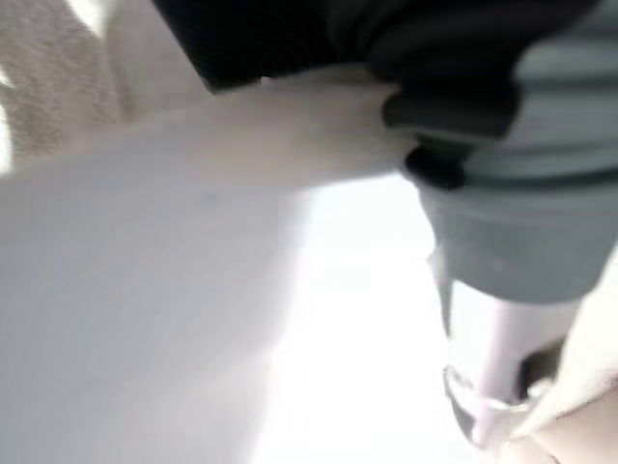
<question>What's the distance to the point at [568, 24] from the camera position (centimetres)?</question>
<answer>Roughly 8.5 centimetres.</answer>
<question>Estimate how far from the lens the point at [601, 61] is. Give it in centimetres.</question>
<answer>About 9.3 centimetres from the camera.</answer>
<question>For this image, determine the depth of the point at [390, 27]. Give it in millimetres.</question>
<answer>Looks like 109 millimetres.</answer>
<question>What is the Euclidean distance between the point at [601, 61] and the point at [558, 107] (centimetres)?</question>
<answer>roughly 1.6 centimetres</answer>
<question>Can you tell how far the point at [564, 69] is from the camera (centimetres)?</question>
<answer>It's roughly 9.3 centimetres from the lens.</answer>
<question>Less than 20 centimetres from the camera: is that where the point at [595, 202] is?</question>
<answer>Yes</answer>
